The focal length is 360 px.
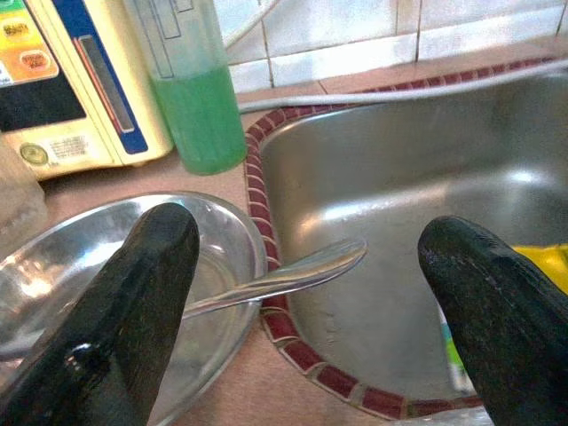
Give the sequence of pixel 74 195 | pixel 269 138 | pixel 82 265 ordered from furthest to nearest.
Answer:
1. pixel 269 138
2. pixel 74 195
3. pixel 82 265

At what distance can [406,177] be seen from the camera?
1.483 feet

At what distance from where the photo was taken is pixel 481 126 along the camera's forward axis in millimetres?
423

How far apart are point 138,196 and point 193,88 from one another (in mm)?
91

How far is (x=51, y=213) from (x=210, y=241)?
0.525ft

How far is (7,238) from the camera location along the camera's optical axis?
249 millimetres

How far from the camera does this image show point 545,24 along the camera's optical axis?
45.4 cm

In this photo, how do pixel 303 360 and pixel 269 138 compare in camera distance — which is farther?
pixel 269 138

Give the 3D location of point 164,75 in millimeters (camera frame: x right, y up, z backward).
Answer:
(-87, 98, -253)

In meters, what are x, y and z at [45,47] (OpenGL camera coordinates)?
(-0.159, 0.109, -0.234)

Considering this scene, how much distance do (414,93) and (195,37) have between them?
247 millimetres

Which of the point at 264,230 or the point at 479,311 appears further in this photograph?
the point at 264,230

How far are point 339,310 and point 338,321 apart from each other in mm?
14

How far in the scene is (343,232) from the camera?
0.441 m

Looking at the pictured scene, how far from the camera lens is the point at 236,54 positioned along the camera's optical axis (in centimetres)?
41.9

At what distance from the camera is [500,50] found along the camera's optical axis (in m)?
0.443

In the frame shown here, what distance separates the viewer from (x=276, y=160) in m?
0.370

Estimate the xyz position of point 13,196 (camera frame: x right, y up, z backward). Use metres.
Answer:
(-0.196, 0.012, -0.255)

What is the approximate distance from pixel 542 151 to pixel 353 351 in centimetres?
34.1

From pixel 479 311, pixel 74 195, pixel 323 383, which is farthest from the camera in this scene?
pixel 74 195

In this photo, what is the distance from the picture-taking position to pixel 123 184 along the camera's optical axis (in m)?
0.310

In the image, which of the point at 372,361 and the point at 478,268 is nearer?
the point at 478,268

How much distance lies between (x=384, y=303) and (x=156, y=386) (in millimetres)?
322
